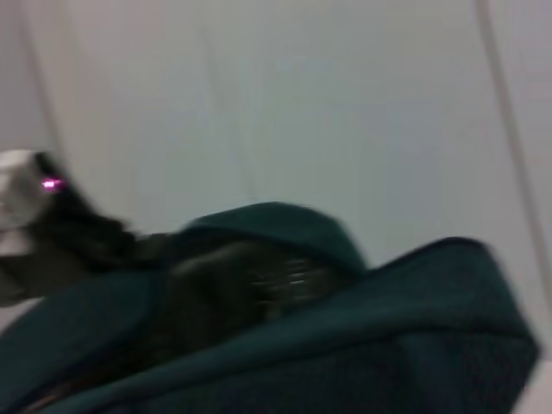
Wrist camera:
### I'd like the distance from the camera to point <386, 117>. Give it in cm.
It's roughly 53.7 centimetres from the lens.

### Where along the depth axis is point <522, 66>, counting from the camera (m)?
It's roughly 0.427 metres from the lens.

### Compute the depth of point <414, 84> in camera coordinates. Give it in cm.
Around 50.3 centimetres.

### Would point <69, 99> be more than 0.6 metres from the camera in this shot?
yes

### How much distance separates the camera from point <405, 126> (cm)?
Looks like 52.2 centimetres.

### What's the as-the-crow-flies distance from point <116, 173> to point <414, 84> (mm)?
About 748 millimetres, straight-line.

